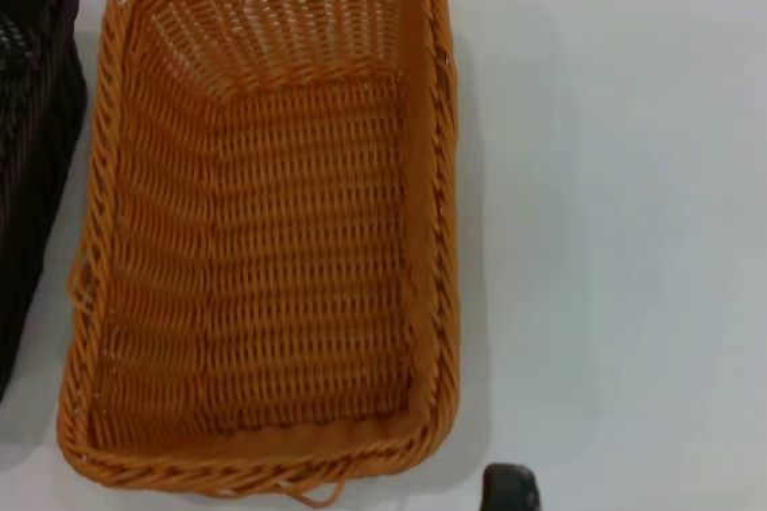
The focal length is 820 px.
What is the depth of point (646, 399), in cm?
44.1
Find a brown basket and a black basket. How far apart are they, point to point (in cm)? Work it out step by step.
Brown basket: pixel (264, 278), depth: about 49.0 cm
Black basket: pixel (43, 89), depth: about 46.8 cm
Offset in the image plane: about 16.0 cm
Depth offset = 49.0 - 46.8 = 2.2 cm
Distance = sqrt(offset in the image plane^2 + depth offset^2) = sqrt(16.0^2 + 2.2^2) = 16.2 cm
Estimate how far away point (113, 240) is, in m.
0.433
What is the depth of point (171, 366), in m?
0.463
